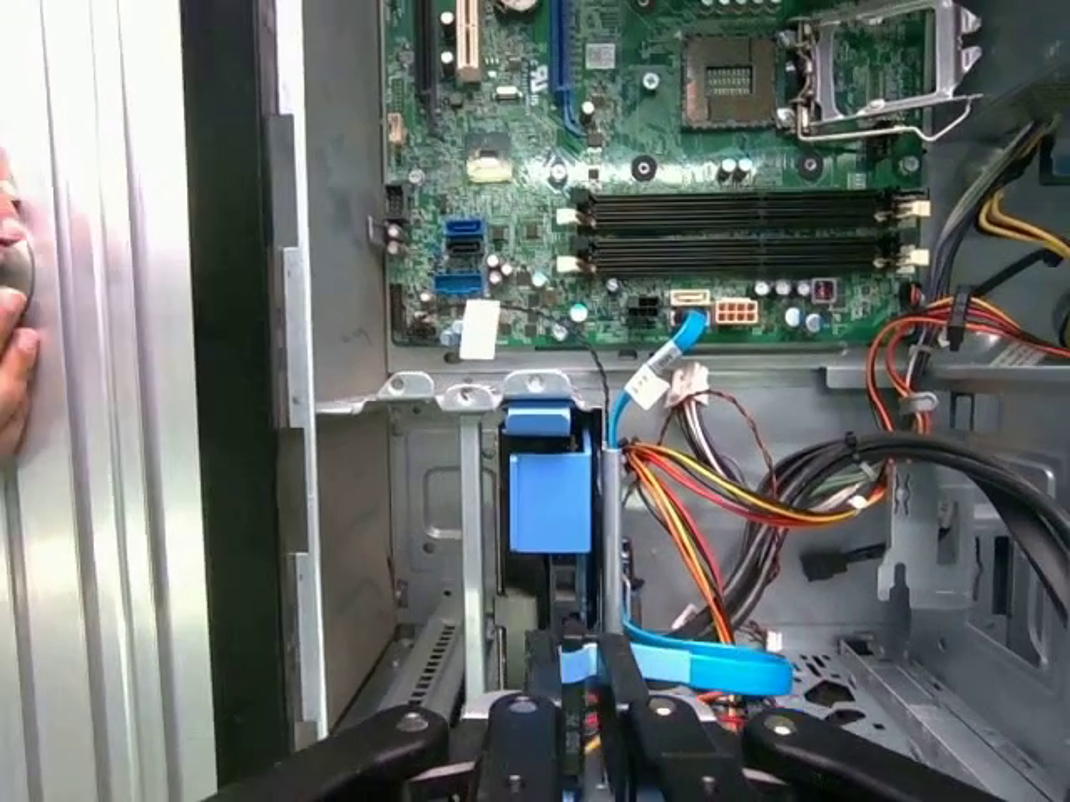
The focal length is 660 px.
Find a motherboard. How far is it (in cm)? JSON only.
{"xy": [604, 171], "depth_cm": 30.2}
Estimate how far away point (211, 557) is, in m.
0.161
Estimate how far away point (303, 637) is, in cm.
16.8
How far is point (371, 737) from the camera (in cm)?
10.2
